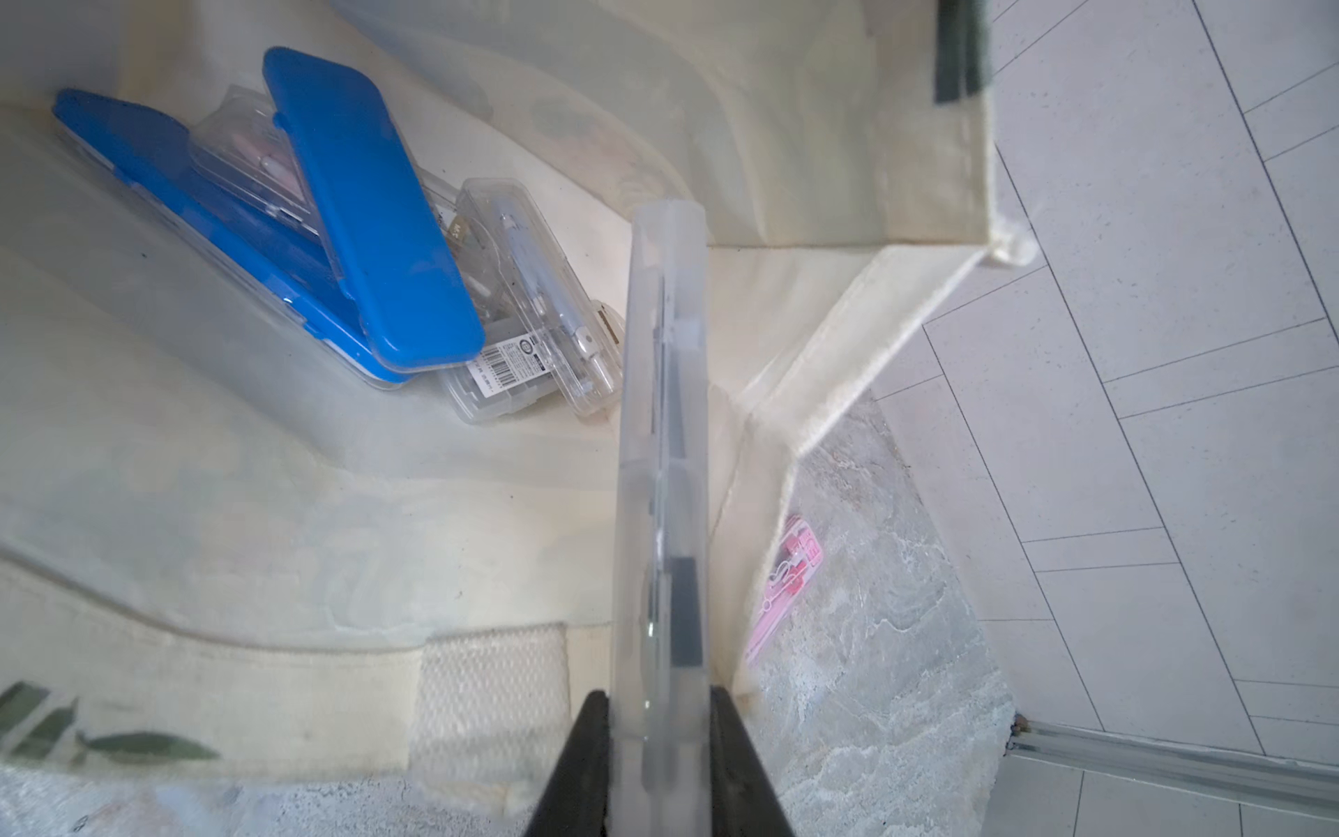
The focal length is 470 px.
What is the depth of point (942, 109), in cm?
9.3
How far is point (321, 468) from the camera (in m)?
0.186
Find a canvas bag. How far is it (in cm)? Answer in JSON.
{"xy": [258, 542], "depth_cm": 14.9}
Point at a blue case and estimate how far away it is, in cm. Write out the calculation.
Position in the image: (392, 263)
Edge pixels: (303, 53), (437, 366)
Size in pixels = sqrt((437 - 303)^2 + (366 - 53)^2) = 340 px
Real size ≈ 15.6 cm
Depth = focal length * real size / size in pixels = 470 * 15.6 / 340 = 21.6 cm
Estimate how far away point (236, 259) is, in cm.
20.4
